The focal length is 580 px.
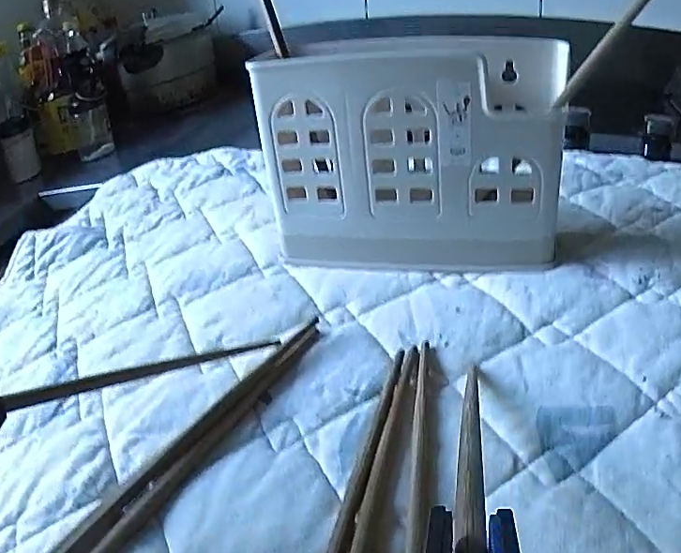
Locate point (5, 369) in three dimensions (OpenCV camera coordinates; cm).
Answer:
(-24.4, 5.3, 36.2)

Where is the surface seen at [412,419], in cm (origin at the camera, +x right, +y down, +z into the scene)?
(3.3, 6.6, 26.1)

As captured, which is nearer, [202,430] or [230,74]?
[202,430]

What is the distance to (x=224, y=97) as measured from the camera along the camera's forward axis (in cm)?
109.3

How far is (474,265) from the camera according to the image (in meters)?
0.369

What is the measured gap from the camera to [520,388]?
0.269 m

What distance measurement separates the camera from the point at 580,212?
426mm

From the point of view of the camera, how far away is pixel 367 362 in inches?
11.88

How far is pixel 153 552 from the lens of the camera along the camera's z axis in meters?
0.216

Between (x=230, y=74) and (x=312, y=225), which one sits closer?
(x=312, y=225)

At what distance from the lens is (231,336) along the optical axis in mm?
342

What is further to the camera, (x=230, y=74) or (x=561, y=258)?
(x=230, y=74)

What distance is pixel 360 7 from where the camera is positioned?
3.474ft

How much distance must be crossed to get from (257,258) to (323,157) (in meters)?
0.100

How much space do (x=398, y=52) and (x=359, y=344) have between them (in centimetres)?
16.7

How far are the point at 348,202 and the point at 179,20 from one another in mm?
852

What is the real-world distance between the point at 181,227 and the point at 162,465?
0.289 metres

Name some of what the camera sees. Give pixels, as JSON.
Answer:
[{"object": "darker chopstick", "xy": [466, 455]}]
